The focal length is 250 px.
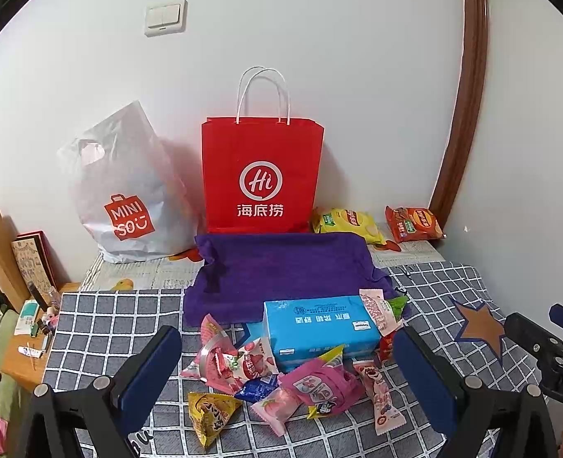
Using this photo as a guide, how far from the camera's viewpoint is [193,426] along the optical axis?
0.224m

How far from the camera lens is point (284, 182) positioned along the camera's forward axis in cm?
50.5

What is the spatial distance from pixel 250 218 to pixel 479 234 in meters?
0.639

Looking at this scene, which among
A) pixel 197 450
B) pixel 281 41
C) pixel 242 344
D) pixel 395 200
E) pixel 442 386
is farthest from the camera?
pixel 395 200

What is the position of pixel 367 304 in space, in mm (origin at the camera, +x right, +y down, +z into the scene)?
(124, 108, 342)

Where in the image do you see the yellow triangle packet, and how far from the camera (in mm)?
(210, 415), 204 mm

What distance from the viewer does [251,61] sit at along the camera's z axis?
0.452 metres

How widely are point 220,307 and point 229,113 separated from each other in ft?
1.303

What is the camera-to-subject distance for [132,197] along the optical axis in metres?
0.407

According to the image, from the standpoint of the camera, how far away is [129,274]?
45.1 centimetres

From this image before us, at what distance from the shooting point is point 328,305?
1.149 feet

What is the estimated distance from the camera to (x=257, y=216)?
0.535m

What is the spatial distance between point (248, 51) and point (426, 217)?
0.658 meters

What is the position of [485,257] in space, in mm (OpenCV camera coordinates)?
(580, 62, 547)

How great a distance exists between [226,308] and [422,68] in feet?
2.387

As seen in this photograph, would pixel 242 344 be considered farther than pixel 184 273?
No

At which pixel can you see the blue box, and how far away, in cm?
(319, 324), 32.0 cm

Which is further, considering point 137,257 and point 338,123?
point 338,123

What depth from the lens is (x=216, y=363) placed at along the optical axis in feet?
0.887
